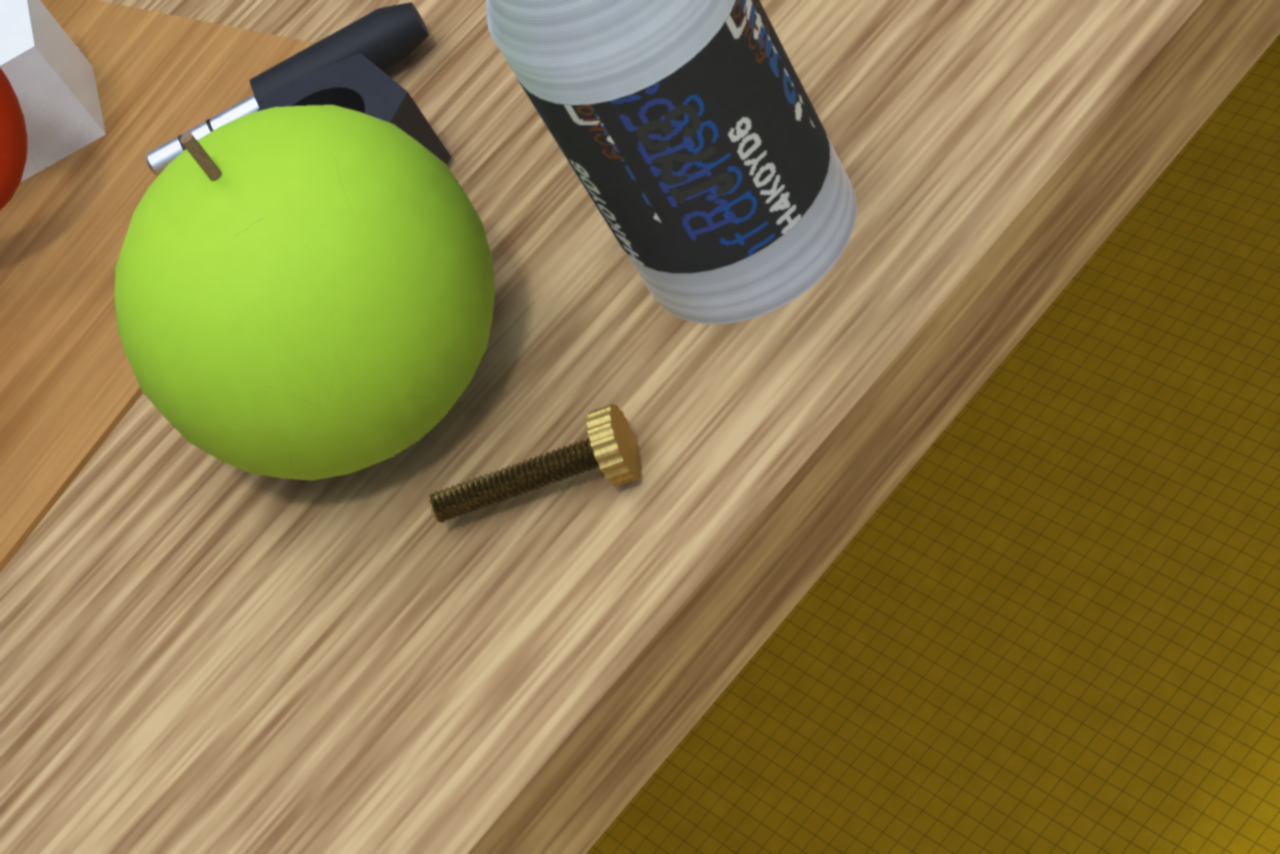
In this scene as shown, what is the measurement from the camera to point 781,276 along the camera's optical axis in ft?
1.460

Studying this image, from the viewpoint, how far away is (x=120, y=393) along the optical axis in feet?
1.683

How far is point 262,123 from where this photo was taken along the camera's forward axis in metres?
0.441

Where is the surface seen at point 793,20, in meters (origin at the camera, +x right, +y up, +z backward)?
(0.032, 0.085, -0.500)

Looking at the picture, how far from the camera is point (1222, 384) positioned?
4.414ft

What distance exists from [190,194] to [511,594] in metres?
0.092

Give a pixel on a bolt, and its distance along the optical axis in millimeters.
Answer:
[559, 465], 436 millimeters

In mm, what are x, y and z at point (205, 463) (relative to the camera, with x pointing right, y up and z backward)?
(-89, -7, -490)

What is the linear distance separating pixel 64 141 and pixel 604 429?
0.208m

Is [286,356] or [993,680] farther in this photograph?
[993,680]

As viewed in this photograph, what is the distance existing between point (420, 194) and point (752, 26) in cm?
6.8

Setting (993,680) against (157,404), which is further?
(993,680)

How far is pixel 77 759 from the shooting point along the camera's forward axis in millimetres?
453

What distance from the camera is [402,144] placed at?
44.4cm

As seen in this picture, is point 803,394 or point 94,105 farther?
point 94,105

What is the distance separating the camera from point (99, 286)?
540mm

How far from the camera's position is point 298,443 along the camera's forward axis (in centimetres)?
43.5

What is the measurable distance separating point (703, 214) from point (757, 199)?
1.0 centimetres
